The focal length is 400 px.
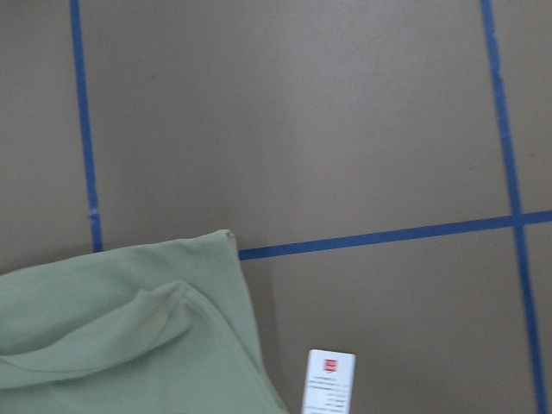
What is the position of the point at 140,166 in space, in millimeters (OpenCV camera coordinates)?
(-133, -38, 389)

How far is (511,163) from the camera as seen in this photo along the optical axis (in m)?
0.365

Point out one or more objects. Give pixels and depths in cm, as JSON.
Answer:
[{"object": "small red square", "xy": [329, 366], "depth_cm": 36.3}]

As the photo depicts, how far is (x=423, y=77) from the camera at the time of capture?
0.376m

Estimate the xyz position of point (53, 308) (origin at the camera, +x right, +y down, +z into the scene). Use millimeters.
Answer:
(-214, 98, 381)

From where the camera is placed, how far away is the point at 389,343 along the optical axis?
36.2cm

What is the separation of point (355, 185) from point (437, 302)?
12.9 cm

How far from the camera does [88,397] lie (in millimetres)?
375

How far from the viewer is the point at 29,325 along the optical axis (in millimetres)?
382

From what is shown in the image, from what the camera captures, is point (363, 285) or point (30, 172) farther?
point (30, 172)

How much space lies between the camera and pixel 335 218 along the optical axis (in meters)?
0.372

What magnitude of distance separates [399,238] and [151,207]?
0.236 meters

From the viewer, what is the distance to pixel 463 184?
0.367 metres

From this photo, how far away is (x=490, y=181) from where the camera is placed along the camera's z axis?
14.38 inches

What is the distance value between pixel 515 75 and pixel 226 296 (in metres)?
0.338

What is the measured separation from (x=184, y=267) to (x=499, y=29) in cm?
37.2
